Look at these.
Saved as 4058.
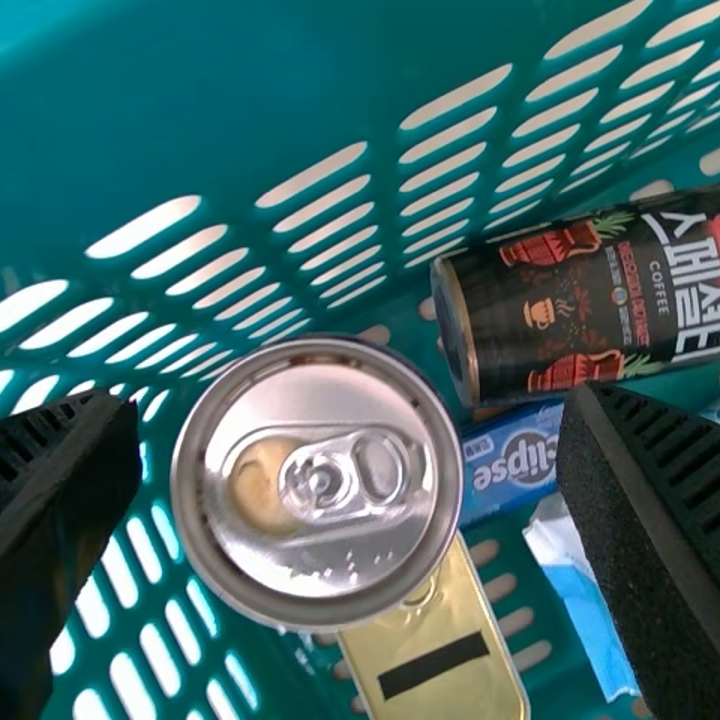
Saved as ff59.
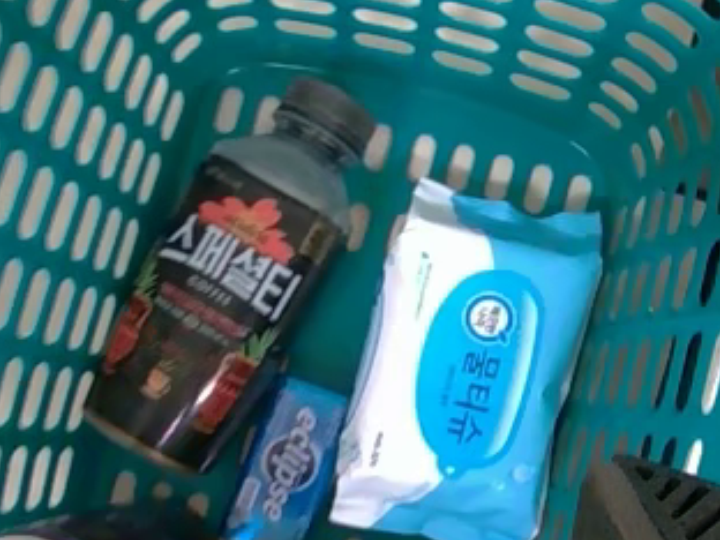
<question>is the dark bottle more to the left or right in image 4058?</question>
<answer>right</answer>
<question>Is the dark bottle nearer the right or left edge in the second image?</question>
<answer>left</answer>
